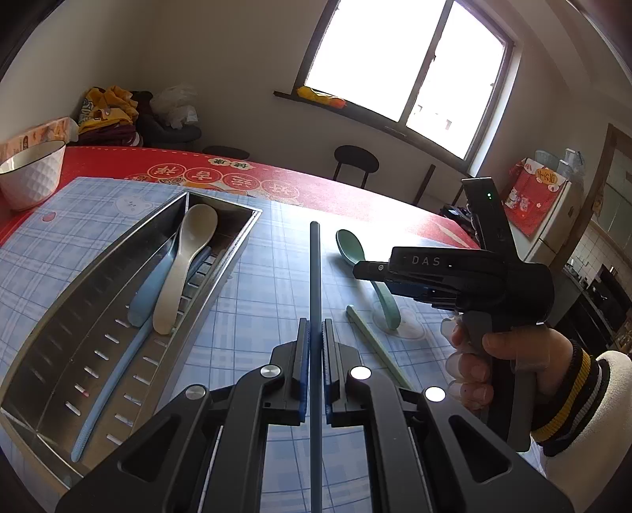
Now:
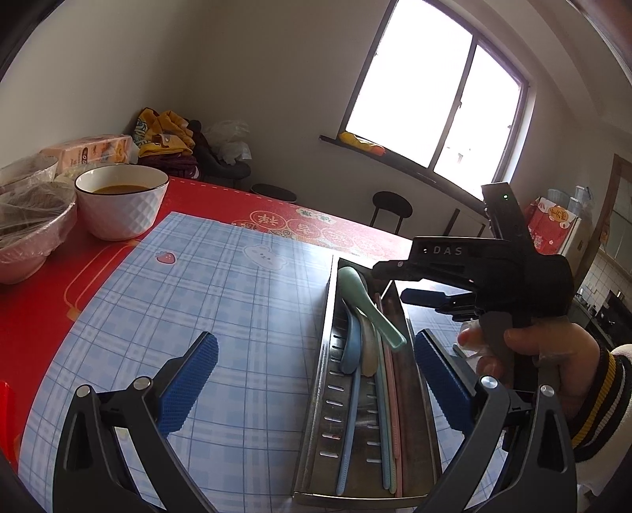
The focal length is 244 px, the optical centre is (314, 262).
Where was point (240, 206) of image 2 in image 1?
[143, 162]
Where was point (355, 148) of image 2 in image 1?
[313, 102]
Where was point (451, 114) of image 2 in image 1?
[424, 66]
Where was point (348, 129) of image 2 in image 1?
[306, 84]
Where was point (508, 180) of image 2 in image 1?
[490, 140]
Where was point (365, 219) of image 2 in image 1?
[328, 176]
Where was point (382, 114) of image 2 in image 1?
[345, 67]
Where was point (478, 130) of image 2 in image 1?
[455, 85]
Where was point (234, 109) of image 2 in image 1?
[185, 75]
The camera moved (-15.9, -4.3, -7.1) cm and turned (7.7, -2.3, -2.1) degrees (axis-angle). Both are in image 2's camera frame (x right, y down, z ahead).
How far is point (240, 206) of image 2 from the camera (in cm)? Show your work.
Match in image 1: (143, 162)
Lens distortion: too large to triangulate
Depth by eye: about 46.9 cm
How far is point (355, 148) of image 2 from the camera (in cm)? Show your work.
Match in image 1: (313, 102)
Lens distortion: too large to triangulate
Depth by eye: about 118.1 cm
